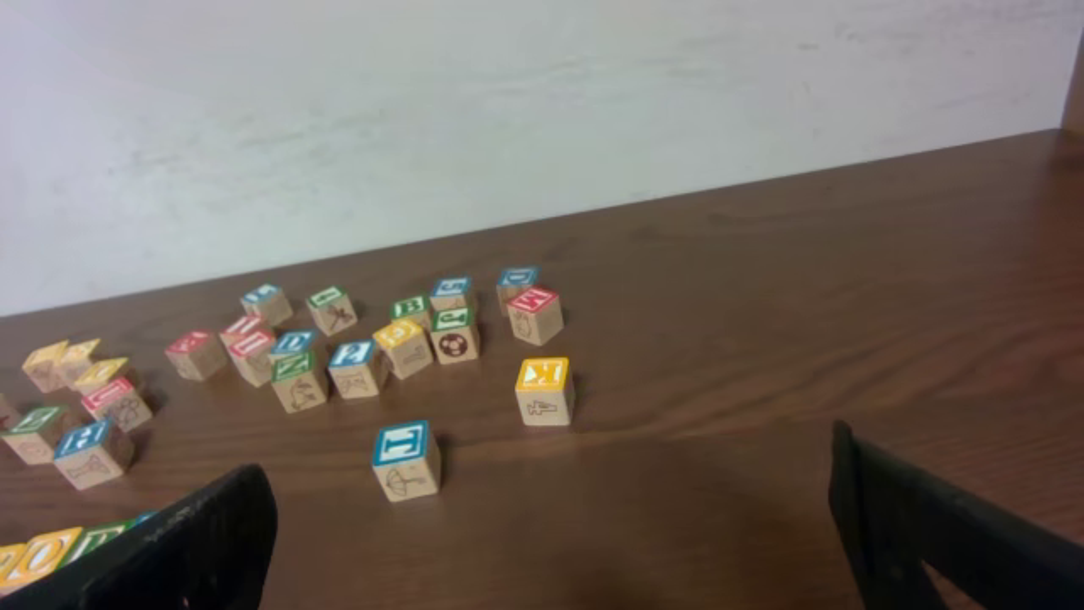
- Putting the wooden block near (x=400, y=338) into the spot the cube near (x=95, y=449) currently occupies means moving it which way in the image, left or right?
A) right B) left
- B
- Would moving the cube near (x=95, y=449) rightward in the camera view bring it horizontally closer to the wooden block near (x=400, y=338)?
A) no B) yes
- B
